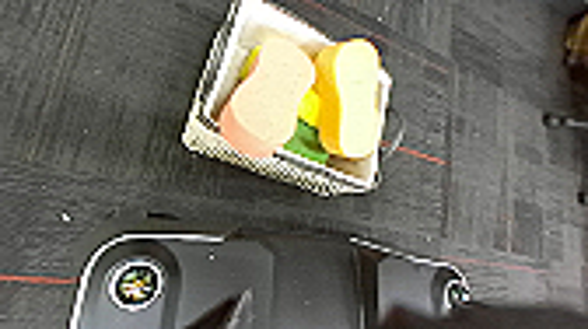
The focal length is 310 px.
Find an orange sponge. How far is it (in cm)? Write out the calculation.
Position in the image: (257, 120)
Edge pixels: (240, 84), (297, 112)
Size in the image = √((297 - 240)² + (112 - 84)²) = 64 px
Real size ≈ 10.4 cm
Depth = focal length × real size / size in the image = 310 × 10.4 / 64 = 50.4 cm
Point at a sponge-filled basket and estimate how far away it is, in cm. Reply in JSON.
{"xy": [260, 22], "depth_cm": 63.1}
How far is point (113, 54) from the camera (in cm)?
62.6
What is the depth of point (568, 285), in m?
1.29
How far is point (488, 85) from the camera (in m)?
1.19
